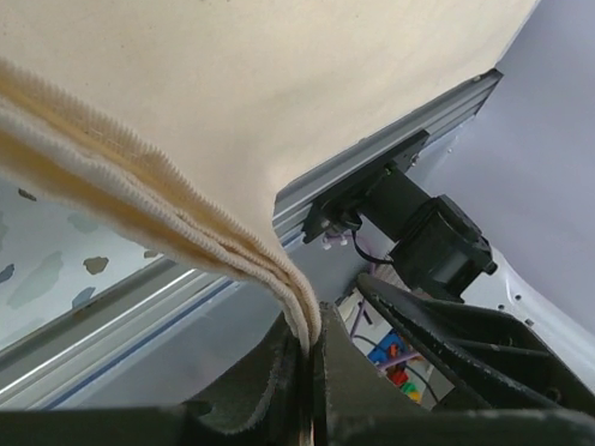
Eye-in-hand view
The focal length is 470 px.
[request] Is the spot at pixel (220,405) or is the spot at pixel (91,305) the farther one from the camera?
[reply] The spot at pixel (91,305).
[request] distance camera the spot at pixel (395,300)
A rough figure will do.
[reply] About 16 cm.
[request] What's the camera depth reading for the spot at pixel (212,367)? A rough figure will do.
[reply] About 59 cm.
